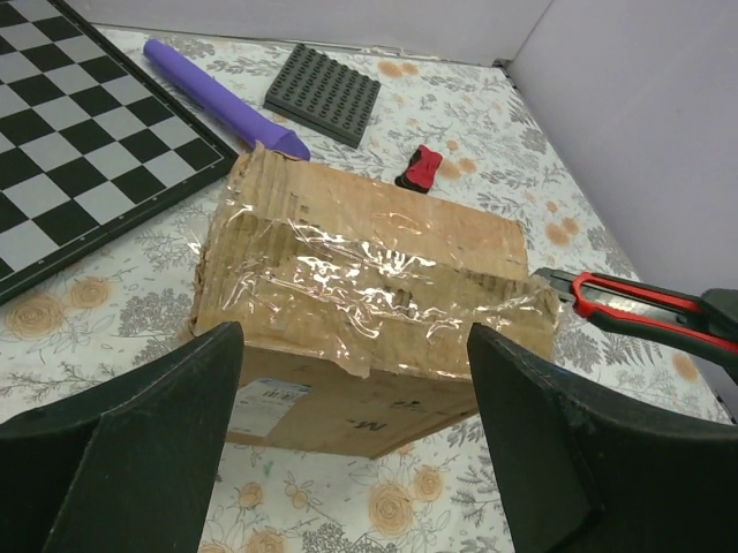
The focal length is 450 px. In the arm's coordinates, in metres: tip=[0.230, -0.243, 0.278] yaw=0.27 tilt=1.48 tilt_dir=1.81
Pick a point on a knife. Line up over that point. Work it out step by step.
Knife: at (695, 325)
Spot straight below the gripper: (232, 476)
Offset right in the image ≈ 0.222 m
Offset up in the image ≈ 0.059 m
Image right, in the arm's axes = (cos(yaw), sin(yaw)) = (cos(0.27), sin(0.27)) = (0.964, 0.267)
Image up, in the arm's axes = (-sin(yaw), cos(yaw)) = (-0.267, 0.964)
Move = offset right × image right + offset up × image up = 0.222 × (0.964, 0.267) + 0.059 × (-0.267, 0.964) = (0.198, 0.116) m
Goal = tip + move = (0.230, -0.243) + (0.198, 0.116) = (0.428, -0.127) m
Distance to move = √(0.198² + 0.116²) = 0.229 m
Lined up before moving (within 0.02 m)? 0.229 ≥ 0.02, so no
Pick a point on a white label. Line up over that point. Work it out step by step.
White label: at (265, 400)
Spot straight below the gripper: (232, 476)
Offset right in the image ≈ -0.006 m, ignoring height (the point only appears right of the landing spot because of the viewpoint)
Offset up in the image ≈ 0.014 m
Image right, in the arm's axes = (cos(yaw), sin(yaw)) = (cos(0.27), sin(0.27)) = (0.964, 0.267)
Image up, in the arm's axes = (-sin(yaw), cos(yaw)) = (-0.267, 0.964)
Move = offset right × image right + offset up × image up = -0.006 × (0.964, 0.267) + 0.014 × (-0.267, 0.964) = (-0.010, 0.012) m
Goal = tip + move = (0.230, -0.243) + (-0.010, 0.012) = (0.220, -0.231) m
Distance to move = √((-0.010)² + 0.012²) = 0.016 m
Lined up before moving (within 0.02 m)? 0.016 < 0.02, so yes
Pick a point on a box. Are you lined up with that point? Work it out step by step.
Box: at (358, 281)
Spot straight below the gripper: (232, 476)
Offset right in the image ≈ 0.009 m
Offset up in the image ≈ 0.038 m
Image right, in the arm's axes = (cos(yaw), sin(yaw)) = (cos(0.27), sin(0.27)) = (0.964, 0.267)
Image up, in the arm's axes = (-sin(yaw), cos(yaw)) = (-0.267, 0.964)
Move = offset right × image right + offset up × image up = 0.009 × (0.964, 0.267) + 0.038 × (-0.267, 0.964) = (-0.001, 0.039) m
Goal = tip + move = (0.230, -0.243) + (-0.001, 0.039) = (0.229, -0.204) m
Distance to move = √((-0.001)² + 0.039²) = 0.039 m
Lined up (within 0.02 m)? 0.039 ≥ 0.02, so no
